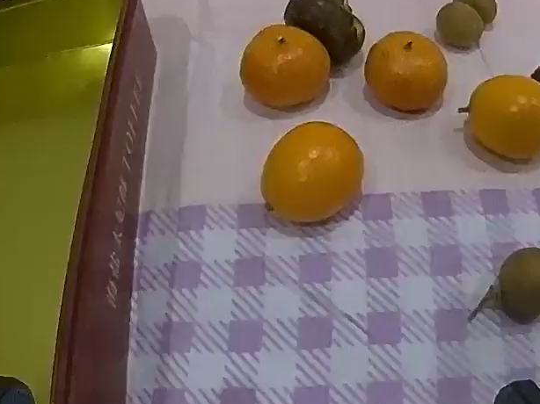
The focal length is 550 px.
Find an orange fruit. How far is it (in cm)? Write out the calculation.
Position in the image: (310, 178)
Edge pixels: (269, 207), (353, 140)
Span in the image = √((353 − 269)² + (207 − 140)²) = 107 px
Real span ≈ 4.1 cm
Distance from the camera = focal length × real span ÷ span in the image = 550 × 4.1 ÷ 107 = 21.1 cm
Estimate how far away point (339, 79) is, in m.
0.261
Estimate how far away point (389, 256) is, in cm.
20.7
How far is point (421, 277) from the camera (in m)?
0.201
